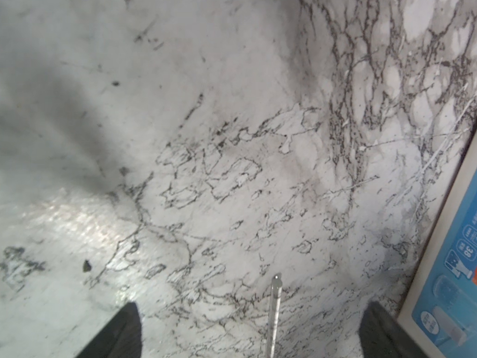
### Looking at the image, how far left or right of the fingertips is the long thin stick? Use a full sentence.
For the fingers to line up with the long thin stick, the hand should shift 1.9 centimeters to the right.

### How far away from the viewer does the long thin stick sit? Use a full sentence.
The distance from the camera to the long thin stick is 18.6 centimeters.

